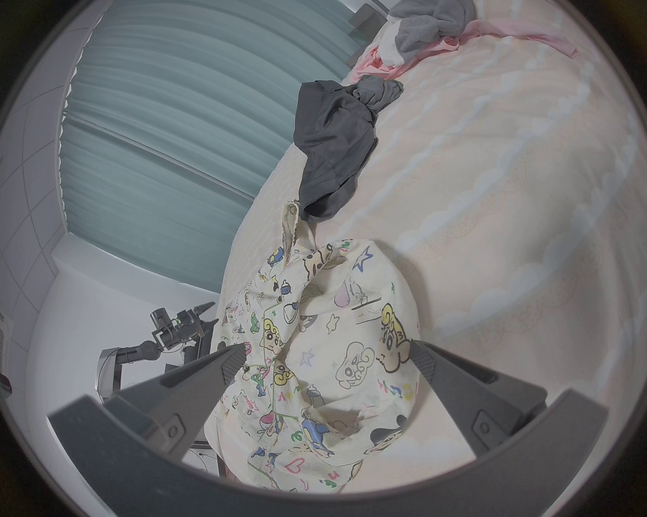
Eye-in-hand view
closer one? the surface at (x=192, y=295) / the surface at (x=252, y=260) surface at (x=252, y=260)
nearer the camera? the surface at (x=183, y=289) or the surface at (x=395, y=225) surface at (x=395, y=225)
What's the length of the vector from the surface at (x=435, y=384) to the surface at (x=395, y=225)? [centimetres] Just the number. 13.8
